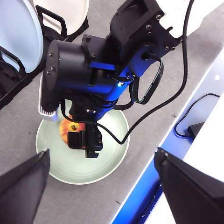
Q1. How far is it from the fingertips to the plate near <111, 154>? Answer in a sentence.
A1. The gap between the jaw tips and the plate near <111, 154> is about 31.6 centimeters.

